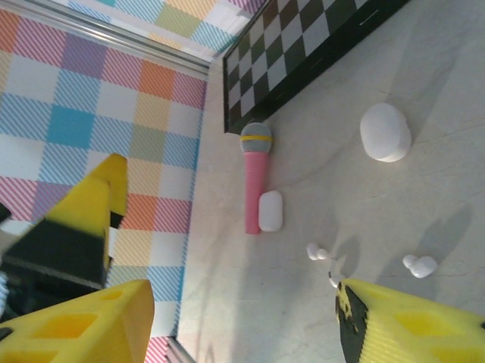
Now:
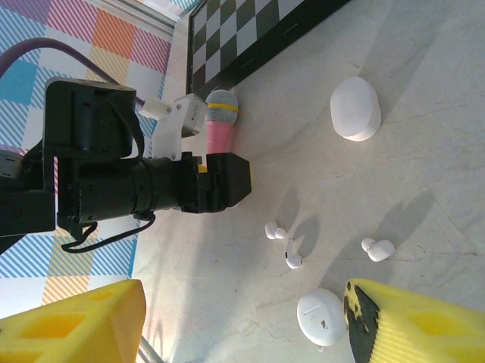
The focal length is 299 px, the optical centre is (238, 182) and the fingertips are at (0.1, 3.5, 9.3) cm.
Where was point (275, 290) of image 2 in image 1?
[321, 310]
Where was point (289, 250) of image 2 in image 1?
[332, 270]
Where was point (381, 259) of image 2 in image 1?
[424, 275]
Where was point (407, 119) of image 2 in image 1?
[437, 138]
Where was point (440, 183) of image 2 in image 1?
[477, 197]
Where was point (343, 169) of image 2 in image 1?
[379, 189]
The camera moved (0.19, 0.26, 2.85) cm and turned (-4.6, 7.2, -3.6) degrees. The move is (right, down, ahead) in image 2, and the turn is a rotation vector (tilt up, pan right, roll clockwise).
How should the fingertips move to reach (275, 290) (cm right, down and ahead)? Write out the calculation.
Match in image 1: (321, 310)
Lens distortion: small
Corrected for the turn = (321, 310) rotated by (4.6, -7.2, 3.6) degrees = (273, 283)
Shift in y = 283 - 290 = -7 px, too small to triangulate
Estimated depth ≈ 34.0 cm
Right of the camera = (x - centre x) · depth / focal length = (275 - 238) · 34.0 / 299 = 4.2 cm
Down from the camera = (y - centre y) · depth / focal length = (290 - 182) · 34.0 / 299 = 12.3 cm
From the fingertips = (right, down, depth) - fingertips = (4.2, 12.3, 34.0) - (0.1, 3.5, 9.3) = (4.1, 8.8, 24.7) cm
Is that point where the fingertips would close? no
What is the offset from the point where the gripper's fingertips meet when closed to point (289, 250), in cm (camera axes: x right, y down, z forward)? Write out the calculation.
Match in image 1: (332, 270)
Lens distortion: small
Corrected for the turn = (332, 270) rotated by (4.6, -7.2, 3.6) degrees = (286, 247)
Shift in x = 286 - 289 = -3 px, too small to triangulate
Estimated depth ≈ 32.1 cm
Right of the camera = (x - centre x) · depth / focal length = (289 - 238) · 32.1 / 299 = 5.5 cm
Down from the camera = (y - centre y) · depth / focal length = (250 - 182) · 32.1 / 299 = 7.3 cm
From the fingertips = (right, down, depth) - fingertips = (5.5, 7.3, 32.1) - (0.1, 3.5, 9.3) = (5.4, 3.8, 22.8) cm
Is that point where the fingertips would close? no
